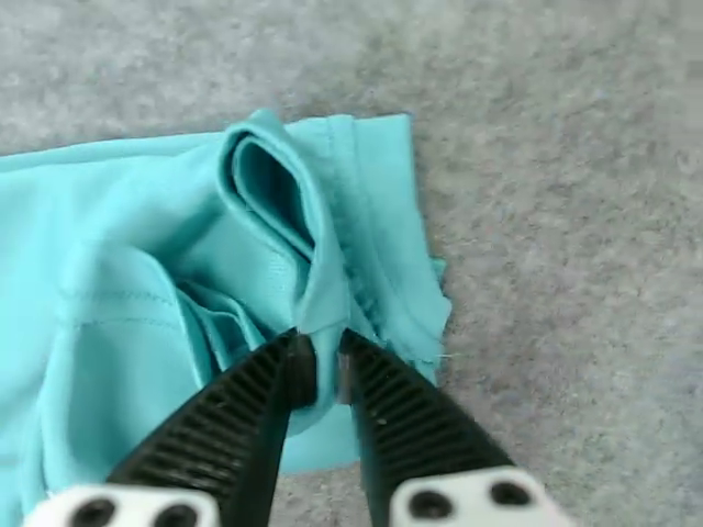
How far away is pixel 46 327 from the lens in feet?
0.539

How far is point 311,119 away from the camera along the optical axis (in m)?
0.157

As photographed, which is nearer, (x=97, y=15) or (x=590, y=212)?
(x=97, y=15)

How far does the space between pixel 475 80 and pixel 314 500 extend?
0.554ft

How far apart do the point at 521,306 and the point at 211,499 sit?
0.142 m

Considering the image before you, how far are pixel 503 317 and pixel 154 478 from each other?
0.461 feet

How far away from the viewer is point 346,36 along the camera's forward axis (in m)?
0.156

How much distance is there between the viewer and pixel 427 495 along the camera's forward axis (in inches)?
2.91

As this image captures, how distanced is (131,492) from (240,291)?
87mm

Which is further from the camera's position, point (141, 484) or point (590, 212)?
point (590, 212)

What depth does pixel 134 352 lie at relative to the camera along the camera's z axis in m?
0.159

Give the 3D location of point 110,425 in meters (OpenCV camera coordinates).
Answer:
(-0.073, 0.052, 0.159)

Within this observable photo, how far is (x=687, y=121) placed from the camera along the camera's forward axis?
172 mm

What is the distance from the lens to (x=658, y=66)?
16.6cm

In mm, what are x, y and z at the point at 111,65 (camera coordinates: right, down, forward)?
(-70, -59, 153)

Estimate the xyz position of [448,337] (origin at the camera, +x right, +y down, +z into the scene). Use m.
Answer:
(0.040, 0.029, 0.188)

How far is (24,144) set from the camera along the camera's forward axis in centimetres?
15.7

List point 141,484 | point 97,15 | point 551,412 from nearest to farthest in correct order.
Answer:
point 141,484
point 97,15
point 551,412

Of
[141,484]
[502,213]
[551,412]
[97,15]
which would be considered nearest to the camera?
[141,484]

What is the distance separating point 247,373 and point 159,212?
0.065m

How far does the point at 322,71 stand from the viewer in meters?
0.159

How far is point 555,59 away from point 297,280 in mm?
110

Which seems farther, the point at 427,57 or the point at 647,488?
the point at 647,488
